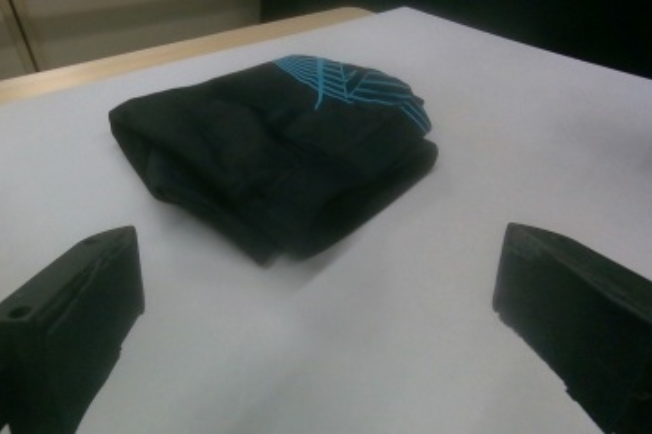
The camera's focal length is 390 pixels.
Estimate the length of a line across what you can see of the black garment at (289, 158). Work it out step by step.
Physical size ≈ 18.7 cm
Endpoints: (154, 195), (427, 121)
Size in the image = √((427 - 154)² + (195 - 121)²) = 283 px
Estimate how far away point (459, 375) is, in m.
0.169
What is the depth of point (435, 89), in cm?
37.8
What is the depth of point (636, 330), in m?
0.061
